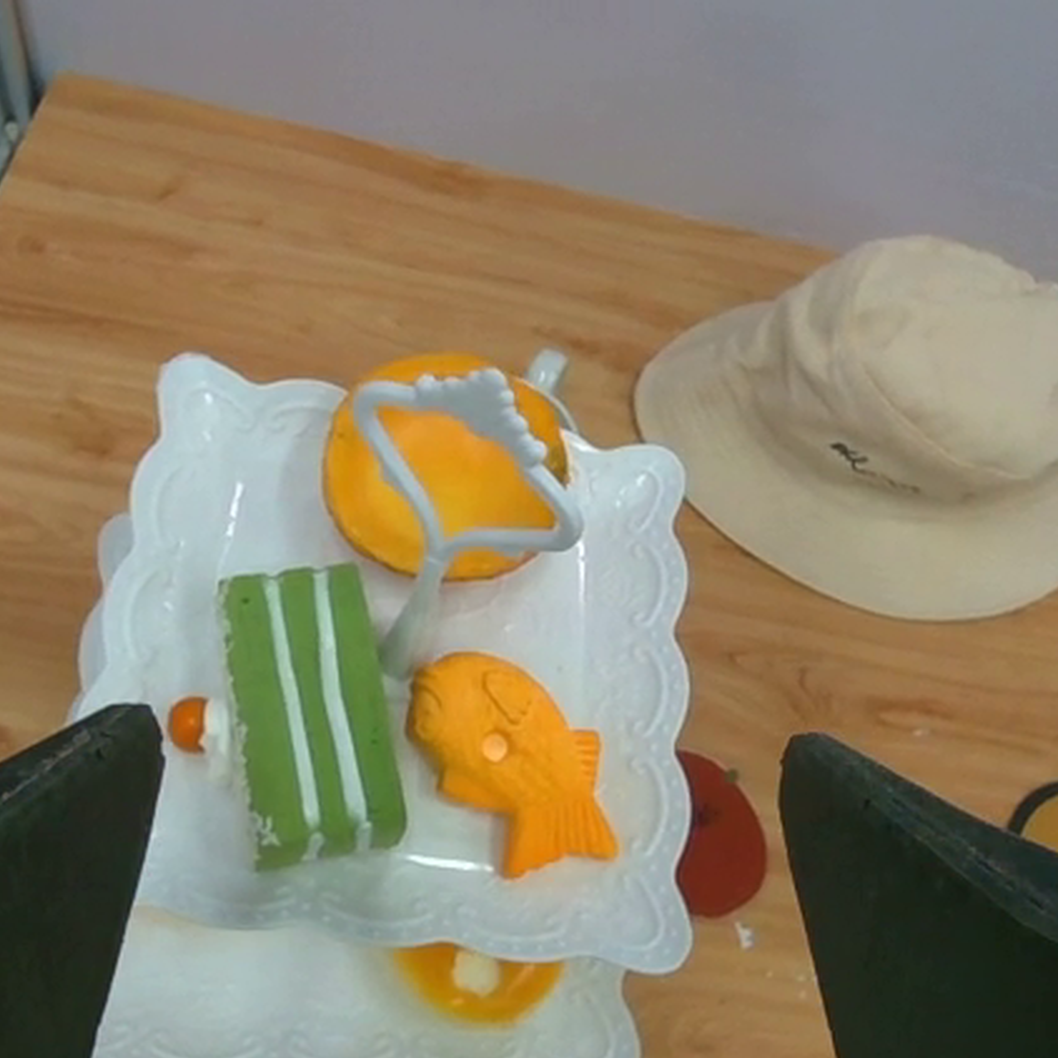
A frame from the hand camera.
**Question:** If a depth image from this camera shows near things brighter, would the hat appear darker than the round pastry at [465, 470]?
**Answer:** yes

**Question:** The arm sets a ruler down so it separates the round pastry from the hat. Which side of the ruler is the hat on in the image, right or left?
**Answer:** right

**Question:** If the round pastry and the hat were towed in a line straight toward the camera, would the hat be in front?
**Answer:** no

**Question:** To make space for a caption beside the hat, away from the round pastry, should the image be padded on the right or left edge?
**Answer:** right

